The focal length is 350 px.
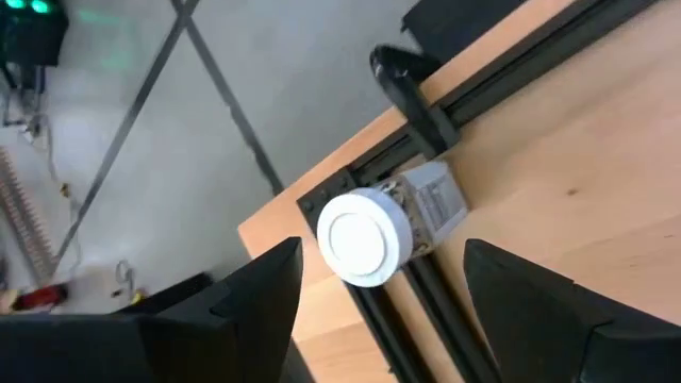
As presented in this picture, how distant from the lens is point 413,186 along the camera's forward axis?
0.175m

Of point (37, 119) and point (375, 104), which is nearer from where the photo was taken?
point (375, 104)

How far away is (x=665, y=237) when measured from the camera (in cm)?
17.9

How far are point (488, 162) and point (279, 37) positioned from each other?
1271 mm

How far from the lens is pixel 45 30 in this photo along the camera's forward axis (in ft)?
7.099

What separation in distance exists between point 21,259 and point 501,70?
4.896 meters

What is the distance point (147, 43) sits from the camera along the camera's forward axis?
1.786 metres

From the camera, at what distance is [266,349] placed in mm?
76

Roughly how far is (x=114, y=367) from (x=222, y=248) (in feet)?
6.193

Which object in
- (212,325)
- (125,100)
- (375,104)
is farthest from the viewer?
(125,100)

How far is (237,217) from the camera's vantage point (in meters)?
1.674

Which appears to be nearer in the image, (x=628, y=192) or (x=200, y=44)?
(x=628, y=192)

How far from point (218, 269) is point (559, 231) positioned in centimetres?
188.9

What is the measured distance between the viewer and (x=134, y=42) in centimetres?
185.3

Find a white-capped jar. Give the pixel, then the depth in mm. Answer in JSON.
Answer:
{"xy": [364, 236], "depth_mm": 151}

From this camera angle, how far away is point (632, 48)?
0.170 meters

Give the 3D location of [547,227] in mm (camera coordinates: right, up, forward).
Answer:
(124, -19, 209)

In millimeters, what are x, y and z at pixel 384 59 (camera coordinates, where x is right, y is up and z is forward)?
(25, 82, 207)
